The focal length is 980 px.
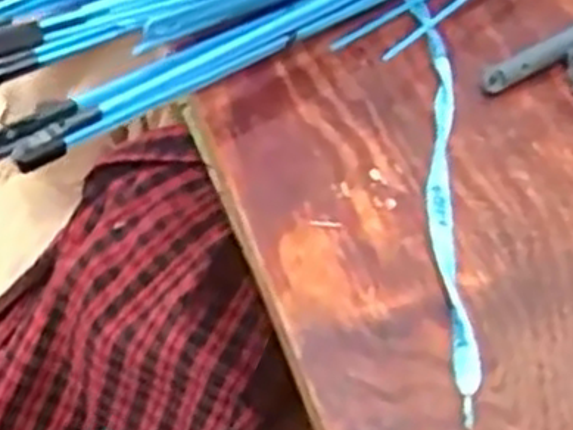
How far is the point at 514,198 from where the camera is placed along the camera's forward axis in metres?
0.363

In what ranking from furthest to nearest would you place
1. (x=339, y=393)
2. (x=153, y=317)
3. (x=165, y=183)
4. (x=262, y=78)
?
(x=165, y=183), (x=153, y=317), (x=262, y=78), (x=339, y=393)

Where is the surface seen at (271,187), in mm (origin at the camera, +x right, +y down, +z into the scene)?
(-5, -10, 362)

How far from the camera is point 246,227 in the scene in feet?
1.159

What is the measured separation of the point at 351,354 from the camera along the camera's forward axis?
1.031ft

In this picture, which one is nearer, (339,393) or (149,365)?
(339,393)

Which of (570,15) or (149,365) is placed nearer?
(570,15)

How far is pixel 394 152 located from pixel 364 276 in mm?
62

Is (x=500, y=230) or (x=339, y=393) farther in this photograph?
(x=500, y=230)

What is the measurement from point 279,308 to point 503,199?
3.84 inches

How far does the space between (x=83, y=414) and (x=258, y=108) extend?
38.3 centimetres

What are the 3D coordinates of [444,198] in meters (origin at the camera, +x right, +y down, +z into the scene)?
(0.058, -0.006, 0.359)

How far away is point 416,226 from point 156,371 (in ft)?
1.082

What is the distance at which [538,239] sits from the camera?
0.350 metres

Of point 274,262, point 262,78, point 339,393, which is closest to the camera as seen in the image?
point 339,393

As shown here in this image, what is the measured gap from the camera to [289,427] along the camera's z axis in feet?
2.181

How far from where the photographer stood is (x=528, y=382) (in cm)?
31.0

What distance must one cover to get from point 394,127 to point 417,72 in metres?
0.034

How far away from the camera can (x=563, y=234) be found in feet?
1.154

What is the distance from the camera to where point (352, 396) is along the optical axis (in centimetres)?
30.3

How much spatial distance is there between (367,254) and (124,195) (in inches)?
15.66

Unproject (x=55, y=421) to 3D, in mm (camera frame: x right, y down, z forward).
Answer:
(-164, 147, 705)

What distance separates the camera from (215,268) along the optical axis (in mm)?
650
